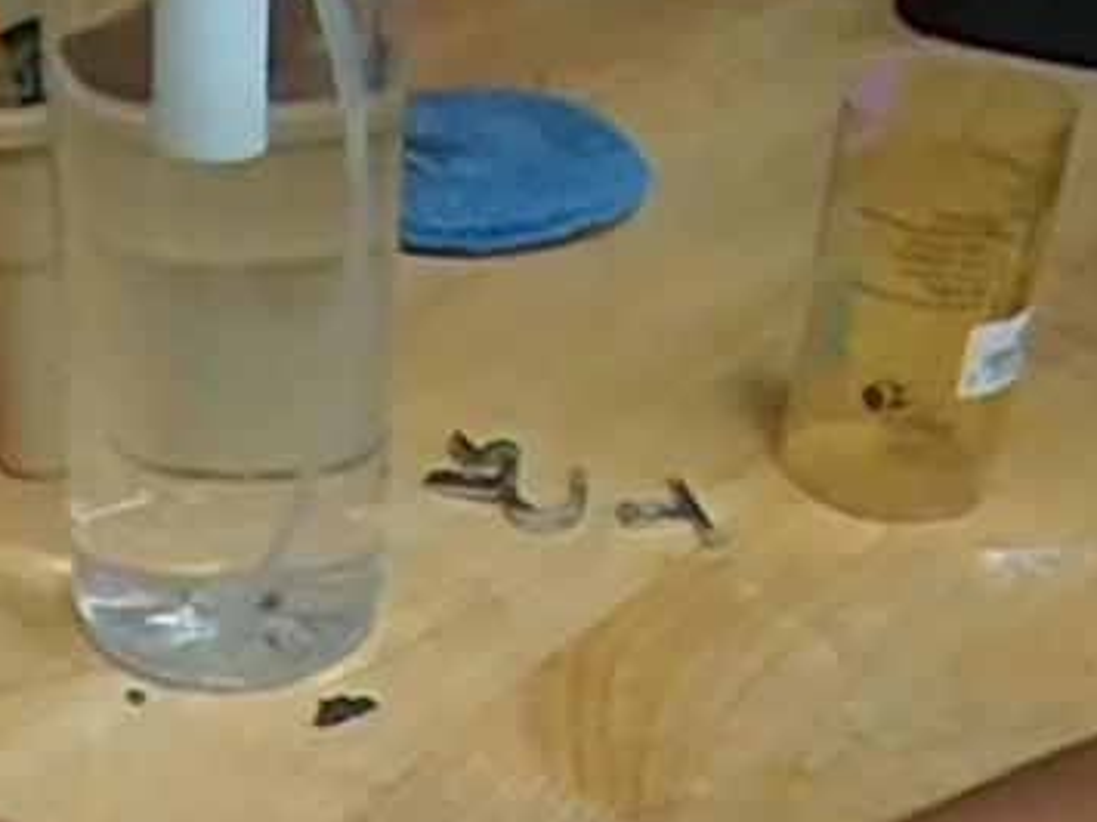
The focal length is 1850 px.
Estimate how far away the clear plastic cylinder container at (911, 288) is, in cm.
43.9
